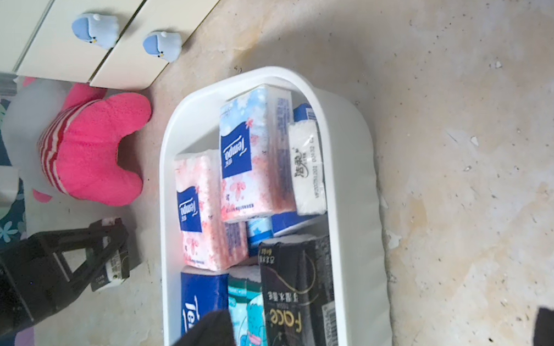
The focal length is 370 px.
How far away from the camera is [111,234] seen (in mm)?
442

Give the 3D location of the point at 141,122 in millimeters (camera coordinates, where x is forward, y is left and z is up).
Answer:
(434, 137, 53)

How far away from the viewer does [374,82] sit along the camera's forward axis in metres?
0.24

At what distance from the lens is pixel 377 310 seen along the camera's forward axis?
0.22m

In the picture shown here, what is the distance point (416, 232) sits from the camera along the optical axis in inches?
8.87

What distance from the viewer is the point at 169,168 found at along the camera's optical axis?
0.30 metres

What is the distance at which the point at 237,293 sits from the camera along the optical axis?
0.25 metres

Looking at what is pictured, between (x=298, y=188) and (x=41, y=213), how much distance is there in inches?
23.13

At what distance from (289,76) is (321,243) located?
0.09 metres

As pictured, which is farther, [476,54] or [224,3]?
[224,3]

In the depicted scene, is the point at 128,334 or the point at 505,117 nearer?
the point at 505,117

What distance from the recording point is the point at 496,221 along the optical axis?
0.623ft

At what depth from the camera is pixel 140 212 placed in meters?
0.47

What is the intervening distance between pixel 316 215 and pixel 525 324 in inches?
4.98

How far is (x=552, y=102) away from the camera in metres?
0.17

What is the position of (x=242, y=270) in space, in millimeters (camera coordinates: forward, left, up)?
(265, 19, -58)

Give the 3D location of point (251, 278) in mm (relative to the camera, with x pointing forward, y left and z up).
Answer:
(247, 12, -59)

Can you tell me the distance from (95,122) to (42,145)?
5.6 cm

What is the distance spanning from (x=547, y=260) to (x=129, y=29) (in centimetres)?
37.0

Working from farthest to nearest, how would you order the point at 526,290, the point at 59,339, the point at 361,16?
the point at 59,339 → the point at 361,16 → the point at 526,290

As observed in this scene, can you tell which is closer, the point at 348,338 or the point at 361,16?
the point at 348,338

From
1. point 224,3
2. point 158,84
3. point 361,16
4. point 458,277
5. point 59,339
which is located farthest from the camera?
point 59,339

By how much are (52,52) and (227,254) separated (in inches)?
9.52
